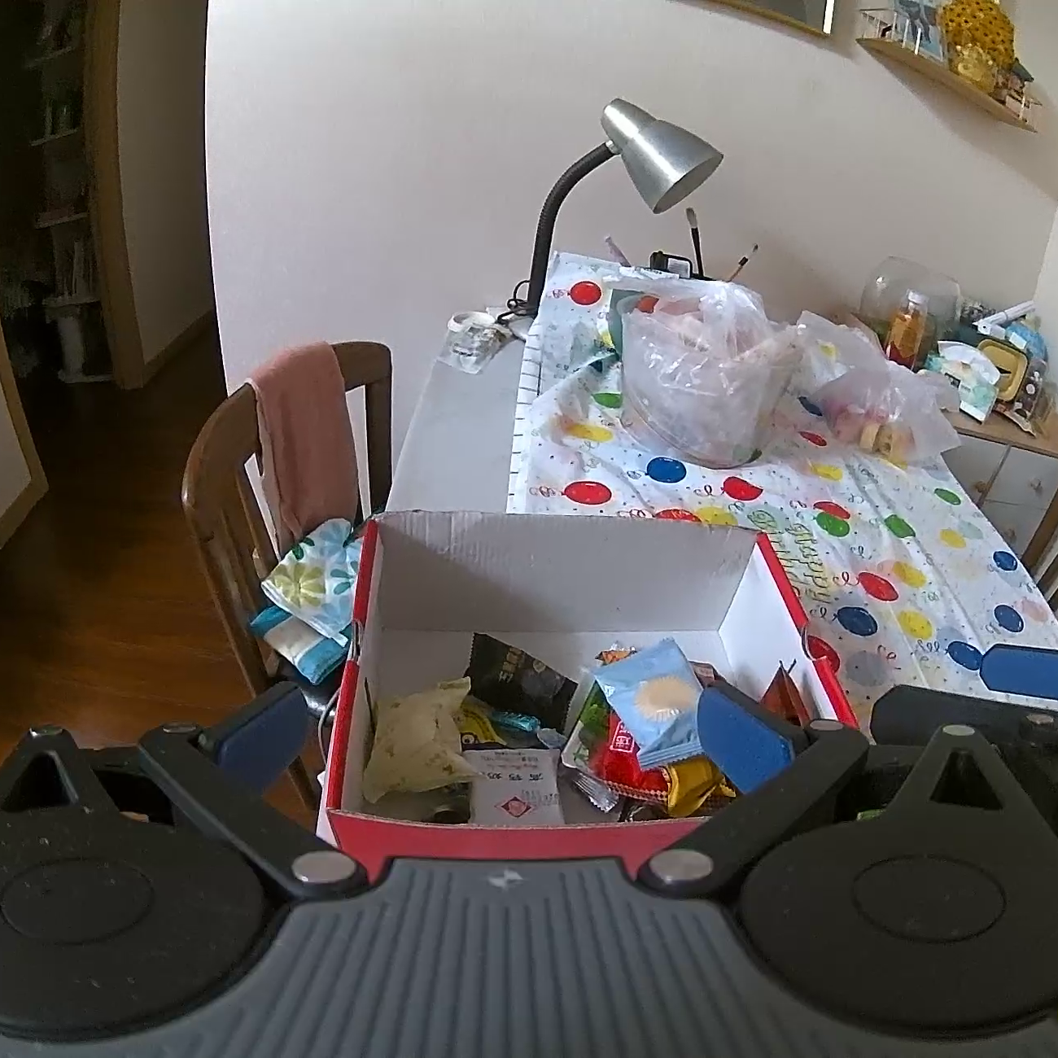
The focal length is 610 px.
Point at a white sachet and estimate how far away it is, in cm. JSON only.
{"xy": [514, 785], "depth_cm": 33.3}
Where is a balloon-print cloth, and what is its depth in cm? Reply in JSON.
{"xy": [876, 553], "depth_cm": 57.8}
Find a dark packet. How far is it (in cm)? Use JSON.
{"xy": [518, 675], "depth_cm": 38.7}
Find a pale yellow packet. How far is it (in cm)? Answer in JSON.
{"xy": [421, 732], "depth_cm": 32.6}
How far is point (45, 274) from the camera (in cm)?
215.6
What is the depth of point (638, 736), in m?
0.33
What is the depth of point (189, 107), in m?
2.01
